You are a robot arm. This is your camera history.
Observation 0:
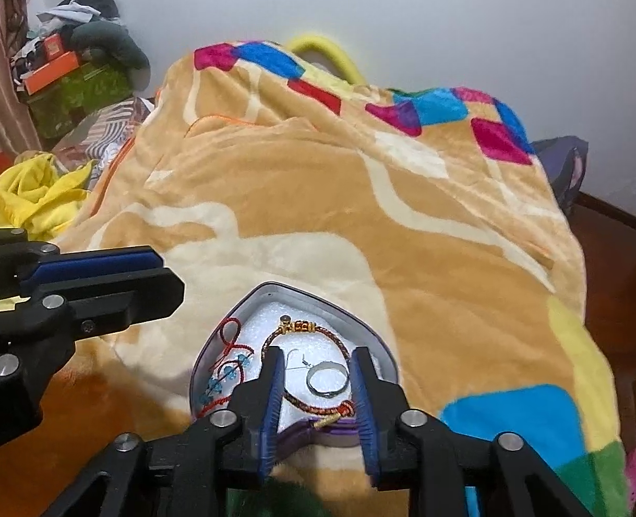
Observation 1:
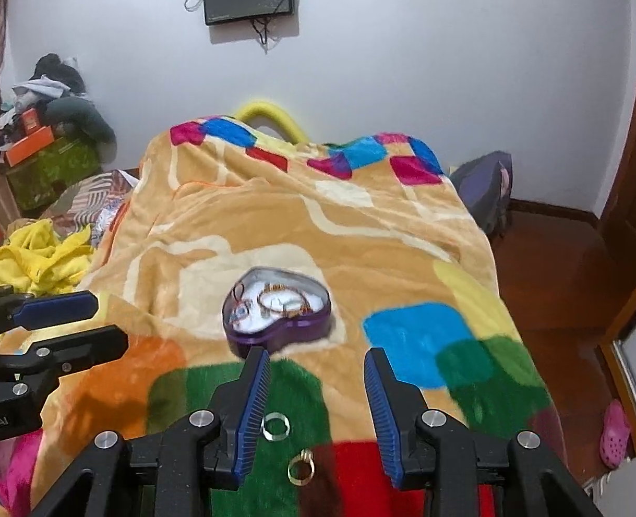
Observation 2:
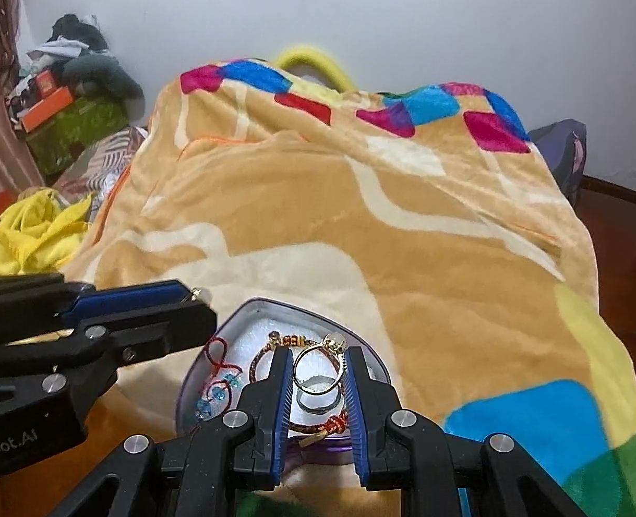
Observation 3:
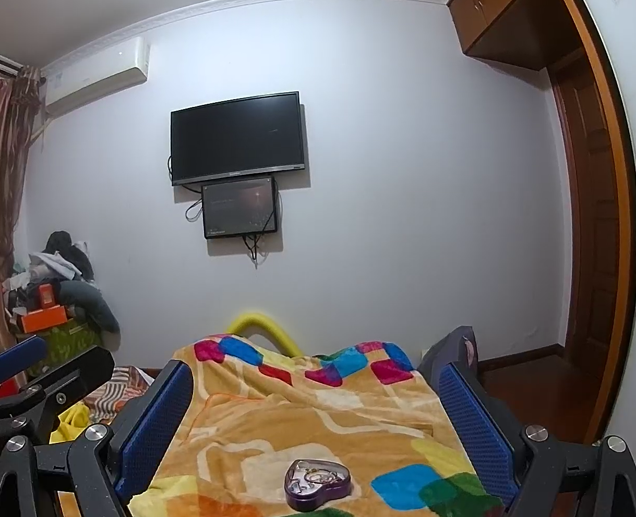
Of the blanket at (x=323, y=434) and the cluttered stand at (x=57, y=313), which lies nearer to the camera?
the blanket
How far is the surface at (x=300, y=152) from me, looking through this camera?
160.3 cm
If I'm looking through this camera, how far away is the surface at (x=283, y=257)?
171.3 cm
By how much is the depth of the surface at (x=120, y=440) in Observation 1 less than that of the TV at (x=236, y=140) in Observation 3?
152.8 cm
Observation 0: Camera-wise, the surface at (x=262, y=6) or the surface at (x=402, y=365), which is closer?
the surface at (x=402, y=365)
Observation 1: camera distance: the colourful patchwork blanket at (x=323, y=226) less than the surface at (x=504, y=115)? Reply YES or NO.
YES
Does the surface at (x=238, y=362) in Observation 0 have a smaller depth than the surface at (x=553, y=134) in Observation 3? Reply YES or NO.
YES
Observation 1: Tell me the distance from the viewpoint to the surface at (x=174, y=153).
67.5 cm
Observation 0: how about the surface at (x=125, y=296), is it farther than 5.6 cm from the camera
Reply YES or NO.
YES
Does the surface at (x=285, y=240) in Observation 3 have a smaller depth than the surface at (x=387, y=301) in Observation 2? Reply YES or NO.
NO
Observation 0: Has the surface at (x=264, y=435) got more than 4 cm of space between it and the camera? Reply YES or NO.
YES
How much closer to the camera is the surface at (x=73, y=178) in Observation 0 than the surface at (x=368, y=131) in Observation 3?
116.6 cm
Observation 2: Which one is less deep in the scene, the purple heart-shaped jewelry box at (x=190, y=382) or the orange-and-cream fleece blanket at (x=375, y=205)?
the purple heart-shaped jewelry box
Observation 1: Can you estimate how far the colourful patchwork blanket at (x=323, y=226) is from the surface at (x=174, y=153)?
47.4 cm
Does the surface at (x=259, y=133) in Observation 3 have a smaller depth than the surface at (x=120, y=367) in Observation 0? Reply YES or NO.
NO
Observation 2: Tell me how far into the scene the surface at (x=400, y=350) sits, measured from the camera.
17.3 cm
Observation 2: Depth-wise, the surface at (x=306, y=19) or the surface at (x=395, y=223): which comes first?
the surface at (x=395, y=223)
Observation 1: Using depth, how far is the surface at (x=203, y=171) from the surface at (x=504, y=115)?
144.2 cm
